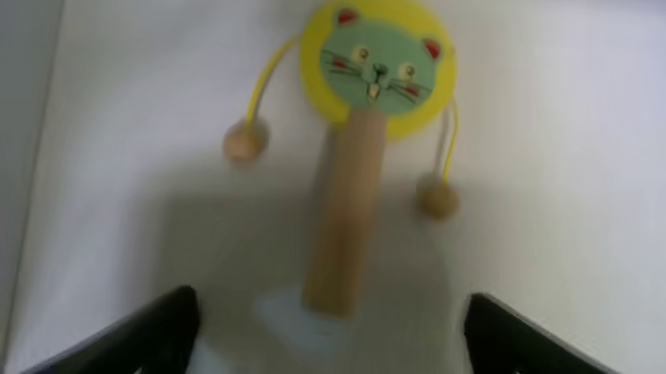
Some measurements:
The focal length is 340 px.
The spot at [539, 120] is 0.0 cm above the table.
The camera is 10.7 cm above the table.
